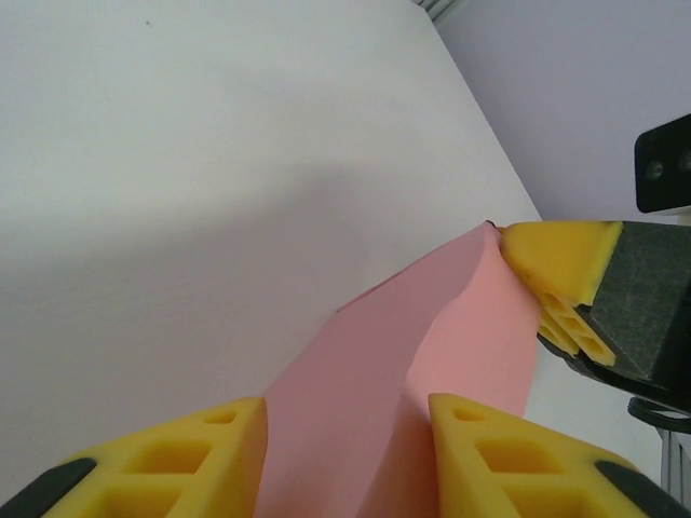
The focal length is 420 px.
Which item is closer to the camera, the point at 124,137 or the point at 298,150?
the point at 124,137

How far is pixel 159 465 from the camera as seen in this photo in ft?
0.236

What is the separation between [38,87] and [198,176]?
0.226 ft

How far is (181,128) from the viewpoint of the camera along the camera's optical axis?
0.679 feet

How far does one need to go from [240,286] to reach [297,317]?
0.109ft

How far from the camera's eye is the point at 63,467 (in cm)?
6.2

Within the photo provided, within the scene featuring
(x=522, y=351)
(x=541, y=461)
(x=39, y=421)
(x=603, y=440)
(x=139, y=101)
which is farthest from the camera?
(x=603, y=440)

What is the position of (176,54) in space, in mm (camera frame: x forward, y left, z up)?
(224, 88, 109)

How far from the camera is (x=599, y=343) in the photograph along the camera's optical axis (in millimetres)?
143

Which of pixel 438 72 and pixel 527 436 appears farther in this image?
pixel 438 72

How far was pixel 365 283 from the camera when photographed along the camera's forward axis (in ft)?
0.842

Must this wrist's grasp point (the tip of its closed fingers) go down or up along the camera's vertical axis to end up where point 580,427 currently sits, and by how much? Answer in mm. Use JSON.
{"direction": "down", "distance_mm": 116}

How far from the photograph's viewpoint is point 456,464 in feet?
0.215

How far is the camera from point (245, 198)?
0.218m

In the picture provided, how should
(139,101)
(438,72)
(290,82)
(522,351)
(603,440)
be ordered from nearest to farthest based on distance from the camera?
(522,351), (139,101), (290,82), (603,440), (438,72)

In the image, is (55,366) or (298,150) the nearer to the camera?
(55,366)

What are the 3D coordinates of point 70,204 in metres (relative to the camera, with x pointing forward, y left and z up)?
(0.156, 0.101, 0.020)

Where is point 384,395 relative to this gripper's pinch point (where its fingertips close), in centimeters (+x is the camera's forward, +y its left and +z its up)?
(0.9, -0.8, 0.2)

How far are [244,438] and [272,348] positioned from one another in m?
0.119

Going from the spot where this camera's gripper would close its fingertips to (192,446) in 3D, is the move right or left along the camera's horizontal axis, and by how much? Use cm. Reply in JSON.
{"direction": "left", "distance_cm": 2.7}

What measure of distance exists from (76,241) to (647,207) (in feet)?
0.812

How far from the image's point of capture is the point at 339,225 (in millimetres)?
263

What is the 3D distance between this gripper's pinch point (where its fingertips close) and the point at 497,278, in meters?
0.086

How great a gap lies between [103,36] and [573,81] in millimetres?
617

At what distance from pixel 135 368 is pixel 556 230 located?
0.159 metres

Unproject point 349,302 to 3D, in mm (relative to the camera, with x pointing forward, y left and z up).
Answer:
(235, -4, -24)

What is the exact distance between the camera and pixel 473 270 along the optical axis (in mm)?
148
